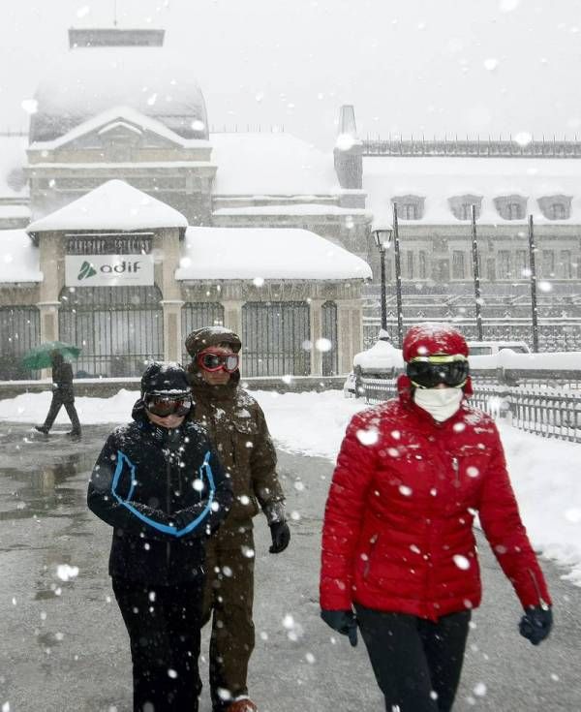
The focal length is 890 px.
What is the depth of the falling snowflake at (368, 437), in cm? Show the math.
Edge pixels: (356, 436), (378, 436)
Actual span ≈ 7.4 cm
Span in the image = 378 - 356 = 22 px
Distance from the camera = focal length * actual span / span in the image = 890 * 7.4 / 22 = 299.4 cm
